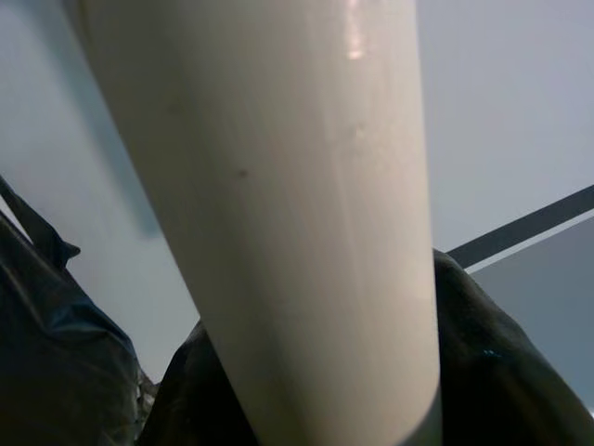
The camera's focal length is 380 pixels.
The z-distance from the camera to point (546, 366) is 5.7 centimeters.
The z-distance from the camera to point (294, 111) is 5.0 centimeters.
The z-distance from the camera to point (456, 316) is 6.2 centimeters.
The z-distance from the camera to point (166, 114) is 5.1 centimeters.
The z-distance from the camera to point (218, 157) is 5.1 centimeters.
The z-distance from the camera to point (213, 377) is 6.1 centimeters.
